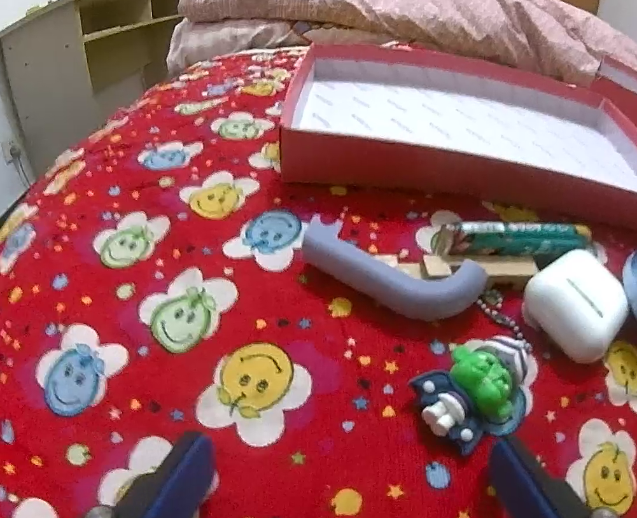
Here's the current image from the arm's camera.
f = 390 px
Relative to the pink quilt at [428, 16], the wooden shelf at [84, 48] is further back by 32.7 cm.
Relative to the green toy keychain at [473, 391], the grey curved handle at [390, 280] is further back by 2.9 cm.
Relative to the point at [41, 494], the point at [375, 86] is further back by 21.2 cm.
Relative to the point at [611, 496], the empty red box at [466, 118] is further back by 18.3 cm.
Relative to the point at [545, 180], the point at [257, 83] is further back by 18.8 cm.
The photo places the point at [517, 233] at a depth of 15.4 cm.
As far as I can tell, the point at [634, 434] is 10.7 cm from the camera.
In the real scene, the grey curved handle at [390, 280] and the pink quilt at [428, 16] are separated by 74.5 cm, point to point.
